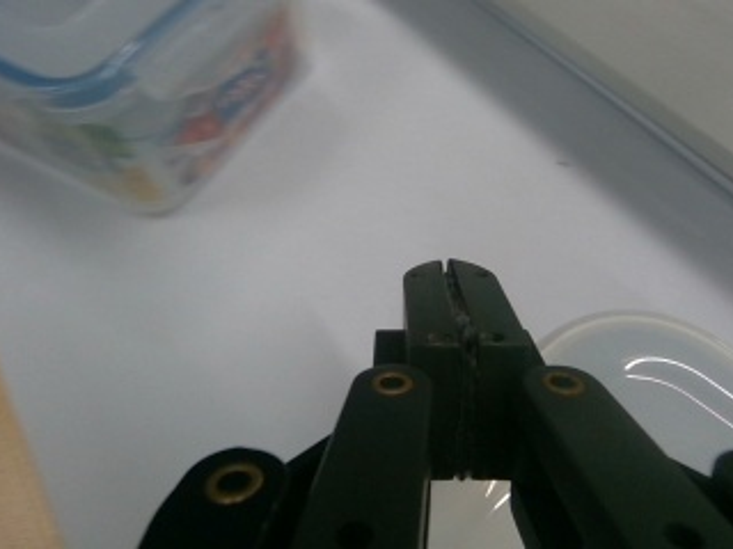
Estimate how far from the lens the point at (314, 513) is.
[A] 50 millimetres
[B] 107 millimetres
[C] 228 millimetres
A
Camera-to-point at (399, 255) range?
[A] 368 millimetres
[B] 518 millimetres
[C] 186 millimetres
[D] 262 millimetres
C
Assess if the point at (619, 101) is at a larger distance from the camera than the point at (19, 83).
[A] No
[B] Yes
B
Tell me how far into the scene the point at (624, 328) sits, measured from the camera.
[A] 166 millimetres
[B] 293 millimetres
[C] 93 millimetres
A
